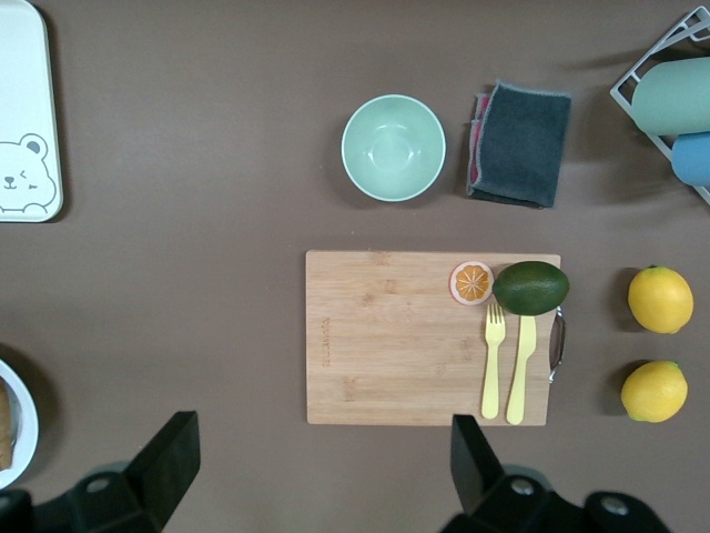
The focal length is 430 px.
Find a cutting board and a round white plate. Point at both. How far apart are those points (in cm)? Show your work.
Cutting board: pixel (395, 350), depth ≈ 57.1 cm
Round white plate: pixel (23, 411), depth ≈ 57.5 cm
Difference across the image ≈ 50.8 cm
Depth difference = 57.5 - 57.1 = 0.4 cm
Straight-line distance = √(difference across the image² + depth difference²) = √(50.8² + 0.4²) = 50.8 cm
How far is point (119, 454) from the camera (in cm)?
61.2
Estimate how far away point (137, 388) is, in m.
0.60
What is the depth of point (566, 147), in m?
0.55
